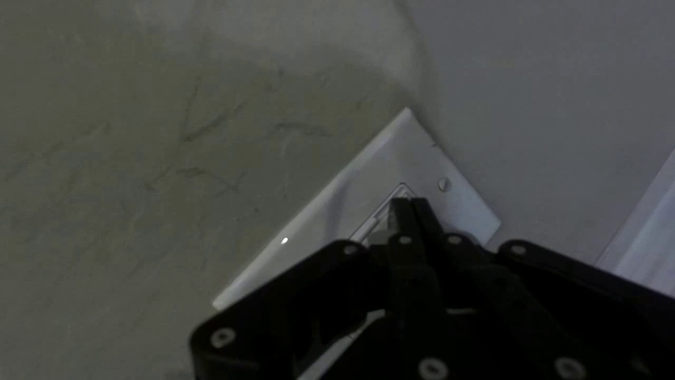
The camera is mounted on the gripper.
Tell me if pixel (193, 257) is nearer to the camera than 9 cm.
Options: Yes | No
No
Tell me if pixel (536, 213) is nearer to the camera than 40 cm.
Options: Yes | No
Yes
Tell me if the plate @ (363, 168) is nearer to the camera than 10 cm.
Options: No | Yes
No
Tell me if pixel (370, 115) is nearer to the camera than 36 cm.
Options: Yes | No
Yes
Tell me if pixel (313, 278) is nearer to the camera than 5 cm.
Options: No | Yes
No
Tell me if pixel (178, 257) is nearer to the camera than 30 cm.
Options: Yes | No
Yes
